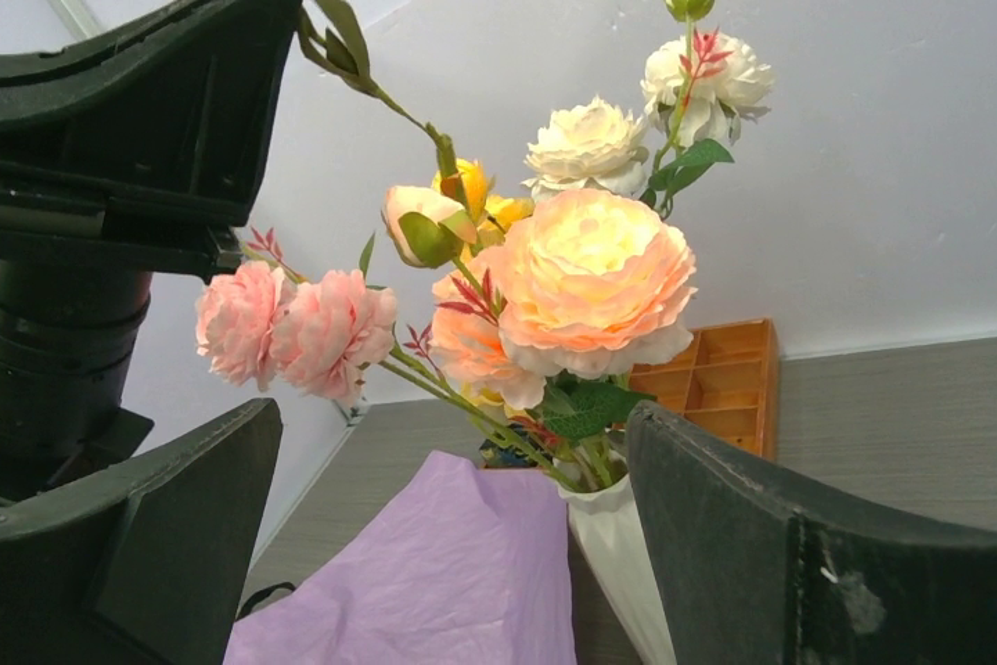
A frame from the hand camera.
[INFO] lateral move to align with the cream artificial rose at (586, 153) (centimeters; count right as positive): +7.0
[INFO] lateral correction for the vase at (603, 511) (centimeters; positive means right): +10.2
[INFO] fingers to the cream artificial rose at (586, 153) forward along the approach axis (centimeters): 19.2
